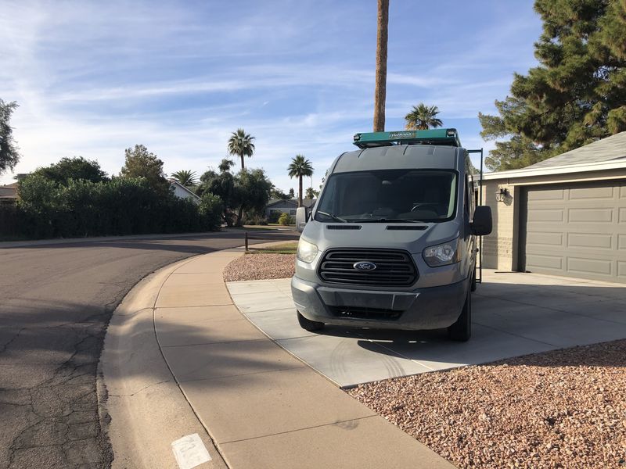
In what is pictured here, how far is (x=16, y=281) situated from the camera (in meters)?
11.7

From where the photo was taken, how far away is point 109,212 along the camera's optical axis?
33.6 m

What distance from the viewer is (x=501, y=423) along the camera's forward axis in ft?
12.5

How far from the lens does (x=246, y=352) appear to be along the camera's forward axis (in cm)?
587

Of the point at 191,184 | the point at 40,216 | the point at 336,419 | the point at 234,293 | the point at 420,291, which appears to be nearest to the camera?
the point at 336,419

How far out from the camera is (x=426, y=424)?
386 centimetres

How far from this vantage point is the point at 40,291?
1016cm

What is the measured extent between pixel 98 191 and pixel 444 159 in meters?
31.4

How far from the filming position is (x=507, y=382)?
4.71 m

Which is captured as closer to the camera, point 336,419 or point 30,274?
point 336,419

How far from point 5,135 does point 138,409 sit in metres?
36.7

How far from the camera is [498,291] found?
32.3ft

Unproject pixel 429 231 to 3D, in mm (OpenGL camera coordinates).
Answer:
(1322, 31, -5504)

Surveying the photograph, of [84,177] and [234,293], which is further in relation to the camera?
[84,177]

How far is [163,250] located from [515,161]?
22.1 meters

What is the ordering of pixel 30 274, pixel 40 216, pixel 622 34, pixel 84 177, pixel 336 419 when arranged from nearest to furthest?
pixel 336 419, pixel 30 274, pixel 622 34, pixel 40 216, pixel 84 177

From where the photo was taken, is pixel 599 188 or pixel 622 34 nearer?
pixel 599 188

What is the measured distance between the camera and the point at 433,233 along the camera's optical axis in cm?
549

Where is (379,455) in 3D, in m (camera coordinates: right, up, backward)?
(0.47, -1.55, -3.42)

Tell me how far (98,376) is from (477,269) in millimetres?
10380

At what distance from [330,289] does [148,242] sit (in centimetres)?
2317

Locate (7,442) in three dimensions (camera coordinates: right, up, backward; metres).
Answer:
(-2.34, -1.59, -3.73)

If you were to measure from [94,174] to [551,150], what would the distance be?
4751cm
